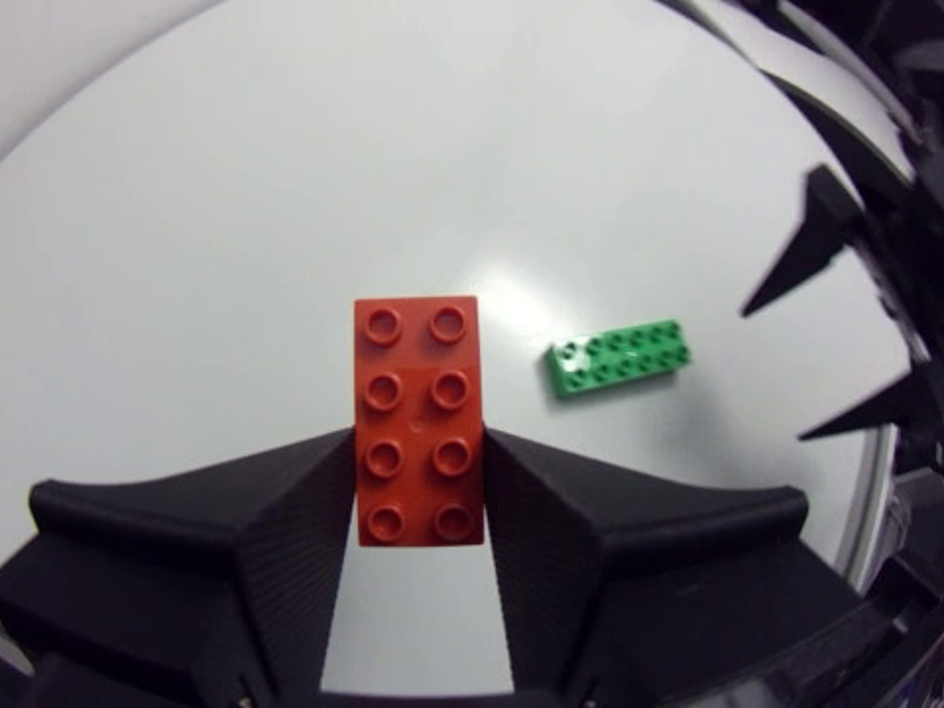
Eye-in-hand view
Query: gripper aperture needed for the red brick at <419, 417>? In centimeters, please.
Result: 3 cm.
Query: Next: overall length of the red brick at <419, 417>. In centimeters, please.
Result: 6 cm.
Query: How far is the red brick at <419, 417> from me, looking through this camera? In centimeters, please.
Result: 11 cm.
